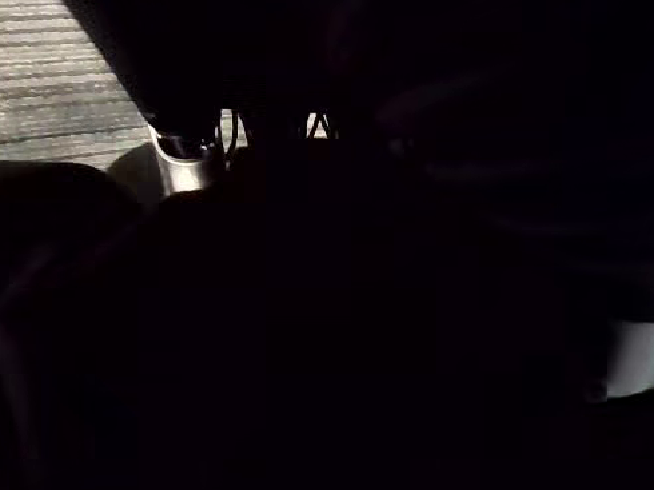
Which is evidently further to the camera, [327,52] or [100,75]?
[100,75]

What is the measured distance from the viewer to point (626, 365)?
0.482ft

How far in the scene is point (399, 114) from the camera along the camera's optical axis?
8.2 cm

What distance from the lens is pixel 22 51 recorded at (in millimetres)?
795

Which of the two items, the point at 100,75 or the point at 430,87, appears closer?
the point at 430,87

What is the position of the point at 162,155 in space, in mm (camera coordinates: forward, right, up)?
(124, -47, 25)

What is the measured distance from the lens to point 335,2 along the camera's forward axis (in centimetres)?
9.4

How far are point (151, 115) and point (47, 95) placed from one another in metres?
0.883

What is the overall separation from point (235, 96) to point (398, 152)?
0.041 metres

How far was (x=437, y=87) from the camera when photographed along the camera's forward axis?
10.6cm

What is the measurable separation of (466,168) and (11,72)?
95.1cm

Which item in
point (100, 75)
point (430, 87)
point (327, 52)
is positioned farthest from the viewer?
point (100, 75)

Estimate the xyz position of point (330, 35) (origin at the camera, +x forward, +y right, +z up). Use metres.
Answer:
(0.069, 0.001, 0.034)

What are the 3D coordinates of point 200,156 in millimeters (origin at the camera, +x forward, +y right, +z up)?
(122, -35, 25)

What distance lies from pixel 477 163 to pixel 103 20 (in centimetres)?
8.5

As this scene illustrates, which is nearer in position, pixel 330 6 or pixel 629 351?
pixel 330 6

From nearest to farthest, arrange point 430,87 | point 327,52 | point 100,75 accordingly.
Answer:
point 327,52 < point 430,87 < point 100,75

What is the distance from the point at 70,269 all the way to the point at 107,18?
0.069 meters

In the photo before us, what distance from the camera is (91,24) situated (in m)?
0.085

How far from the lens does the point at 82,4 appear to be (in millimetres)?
80

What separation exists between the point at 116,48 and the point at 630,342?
0.184 metres

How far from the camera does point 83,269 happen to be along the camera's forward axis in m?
0.117

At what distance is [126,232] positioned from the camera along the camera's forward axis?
119mm
